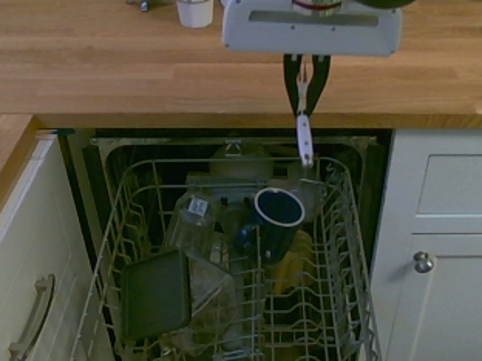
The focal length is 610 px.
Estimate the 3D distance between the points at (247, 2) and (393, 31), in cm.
16.6
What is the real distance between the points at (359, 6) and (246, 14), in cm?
12.2
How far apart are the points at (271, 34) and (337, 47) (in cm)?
7.8
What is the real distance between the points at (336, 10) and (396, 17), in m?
0.066
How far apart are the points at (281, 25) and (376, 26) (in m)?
0.105
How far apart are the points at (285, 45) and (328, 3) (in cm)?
7.3
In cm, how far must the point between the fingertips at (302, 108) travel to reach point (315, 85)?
4.7
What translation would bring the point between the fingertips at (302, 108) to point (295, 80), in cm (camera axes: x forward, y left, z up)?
-4.3, 1.1, 2.9
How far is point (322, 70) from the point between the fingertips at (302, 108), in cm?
7.0
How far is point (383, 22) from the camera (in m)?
0.679
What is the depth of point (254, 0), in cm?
65.8
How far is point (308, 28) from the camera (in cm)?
68.3
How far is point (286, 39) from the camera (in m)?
0.693
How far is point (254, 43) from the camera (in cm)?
69.6
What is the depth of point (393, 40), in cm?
69.4
